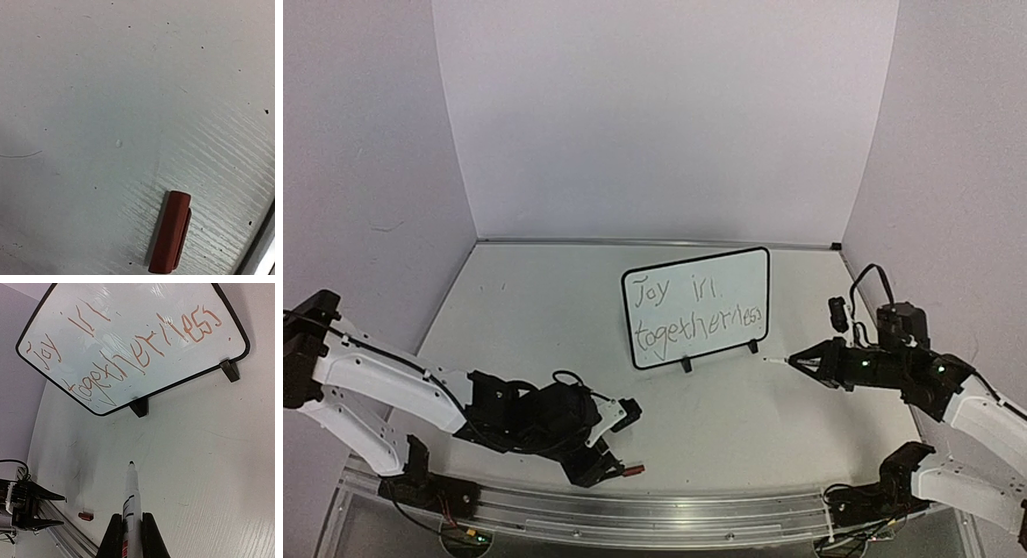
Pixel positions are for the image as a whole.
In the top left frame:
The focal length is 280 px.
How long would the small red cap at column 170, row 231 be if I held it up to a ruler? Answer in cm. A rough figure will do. around 4 centimeters
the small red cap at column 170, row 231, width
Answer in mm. around 15 millimeters
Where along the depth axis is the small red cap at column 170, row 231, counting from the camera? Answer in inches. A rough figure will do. around 5 inches
